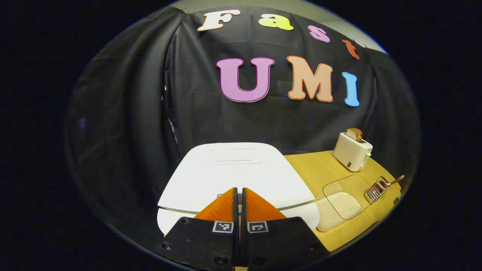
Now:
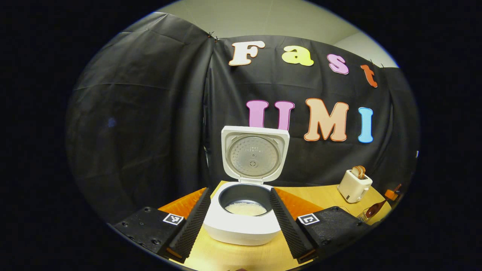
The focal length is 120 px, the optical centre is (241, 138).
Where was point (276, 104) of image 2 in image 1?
[253, 60]
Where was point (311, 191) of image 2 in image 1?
[305, 159]
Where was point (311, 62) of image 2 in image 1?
[291, 28]
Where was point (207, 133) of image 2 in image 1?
[170, 101]
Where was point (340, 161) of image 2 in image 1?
[329, 124]
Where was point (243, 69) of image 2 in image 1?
[213, 32]
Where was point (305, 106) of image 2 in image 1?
[287, 63]
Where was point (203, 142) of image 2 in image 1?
[166, 113]
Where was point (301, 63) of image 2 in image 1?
[280, 27]
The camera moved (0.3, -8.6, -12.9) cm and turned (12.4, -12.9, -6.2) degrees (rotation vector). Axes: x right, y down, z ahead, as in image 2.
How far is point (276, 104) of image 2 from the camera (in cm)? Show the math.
Match in image 1: (253, 60)
Lens distortion: too large to triangulate
Depth: about 67.3 cm
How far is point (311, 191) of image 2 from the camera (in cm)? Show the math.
Match in image 1: (305, 159)
Lens distortion: too large to triangulate
Depth: about 58.0 cm
